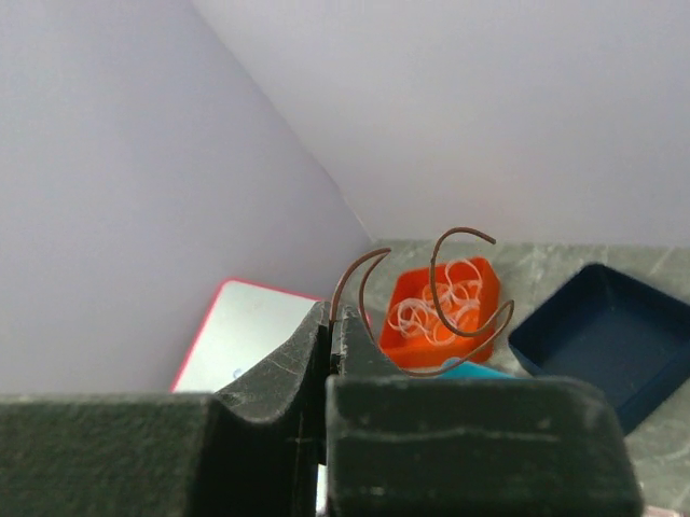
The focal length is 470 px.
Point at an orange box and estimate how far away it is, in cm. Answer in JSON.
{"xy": [412, 352], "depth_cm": 77.7}
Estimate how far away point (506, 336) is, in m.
0.75
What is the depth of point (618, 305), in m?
0.68
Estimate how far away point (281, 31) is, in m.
0.80
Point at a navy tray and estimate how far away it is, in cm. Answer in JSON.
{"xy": [615, 336], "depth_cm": 64.7}
